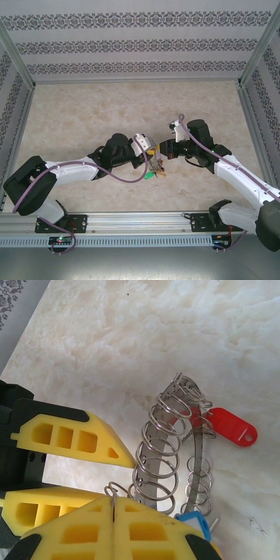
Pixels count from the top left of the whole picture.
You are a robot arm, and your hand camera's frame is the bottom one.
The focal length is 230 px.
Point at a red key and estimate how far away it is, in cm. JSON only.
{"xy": [235, 427], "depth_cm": 21.0}
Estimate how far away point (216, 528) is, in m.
0.209
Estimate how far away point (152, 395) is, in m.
0.298
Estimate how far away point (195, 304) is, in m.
0.301
